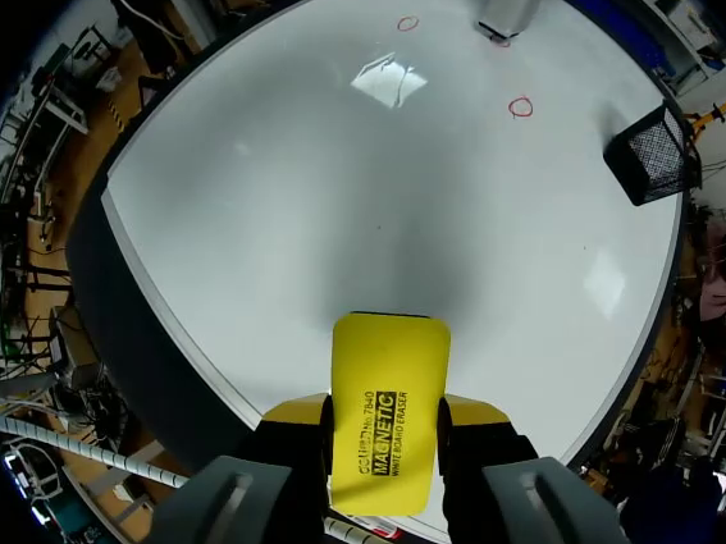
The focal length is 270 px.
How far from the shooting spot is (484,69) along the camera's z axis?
0.634ft

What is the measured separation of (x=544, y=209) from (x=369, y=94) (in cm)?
17.4

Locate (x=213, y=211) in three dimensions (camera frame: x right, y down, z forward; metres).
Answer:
(-0.121, -0.049, 0.189)

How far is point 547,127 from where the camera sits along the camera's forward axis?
0.607 ft

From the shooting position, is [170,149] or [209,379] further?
[170,149]

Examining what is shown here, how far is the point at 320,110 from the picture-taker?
194mm

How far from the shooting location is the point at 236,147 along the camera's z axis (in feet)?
0.64

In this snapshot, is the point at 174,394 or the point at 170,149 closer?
the point at 174,394

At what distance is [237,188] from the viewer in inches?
7.48

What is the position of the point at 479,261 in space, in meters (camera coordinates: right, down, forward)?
(0.081, -0.008, 0.177)

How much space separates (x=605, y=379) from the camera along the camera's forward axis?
0.529 ft

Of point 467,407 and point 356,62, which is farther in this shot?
point 356,62

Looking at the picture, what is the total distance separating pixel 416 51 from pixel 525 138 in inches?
5.38

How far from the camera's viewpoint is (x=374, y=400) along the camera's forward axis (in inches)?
3.70

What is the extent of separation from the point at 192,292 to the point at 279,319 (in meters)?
0.08

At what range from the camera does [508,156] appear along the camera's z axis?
0.602 feet

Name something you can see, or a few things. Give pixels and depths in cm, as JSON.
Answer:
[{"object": "yellow eraser", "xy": [388, 410], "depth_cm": 9.3}]

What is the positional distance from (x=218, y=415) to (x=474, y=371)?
0.20 metres
